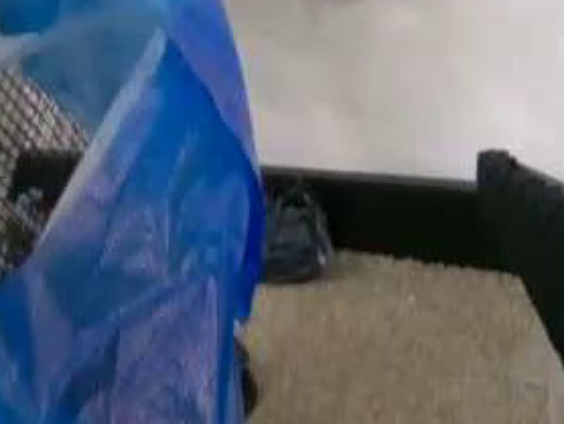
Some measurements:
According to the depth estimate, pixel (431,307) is 49.4 cm from the camera.
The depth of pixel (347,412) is 42.5 cm.
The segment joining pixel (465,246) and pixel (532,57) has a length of 10.9 cm.
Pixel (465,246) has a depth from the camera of 51.5 cm.
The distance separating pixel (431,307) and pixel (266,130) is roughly 16.0 cm.
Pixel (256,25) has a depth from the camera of 52.0 cm.
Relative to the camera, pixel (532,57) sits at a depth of 46.7 cm.
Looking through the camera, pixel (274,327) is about 49.2 cm away.
